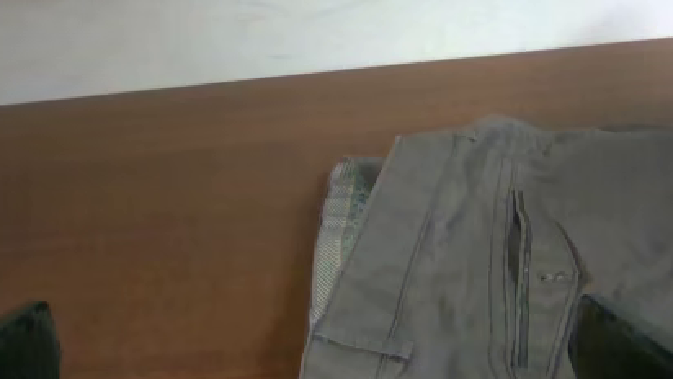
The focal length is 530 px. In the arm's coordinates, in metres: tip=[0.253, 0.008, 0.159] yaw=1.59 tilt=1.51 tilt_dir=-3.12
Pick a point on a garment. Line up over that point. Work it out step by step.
Garment: at (579, 270)
Going straight down, the gripper lands: below the image
Offset right in the image: about 0.147 m
Offset up in the image: about 0.178 m
Image right, in the arm's axes = (cos(yaw), sin(yaw)) = (cos(1.59), sin(1.59)) = (-0.019, 1.000)
Image up, in the arm's axes = (-sin(yaw), cos(yaw)) = (-1.000, -0.019)
Move = offset right * image right + offset up * image up = 0.147 * (-0.019, 1.000) + 0.178 * (-1.000, -0.019) = (-0.181, 0.144) m
New position = tip + move = (0.253, 0.008) + (-0.181, 0.144) = (0.072, 0.152) m
Distance to move = sqrt((-0.181)^2 + 0.144^2) = 0.231 m
Already lined up (within 0.02 m)? 0.231 >= 0.02, so no
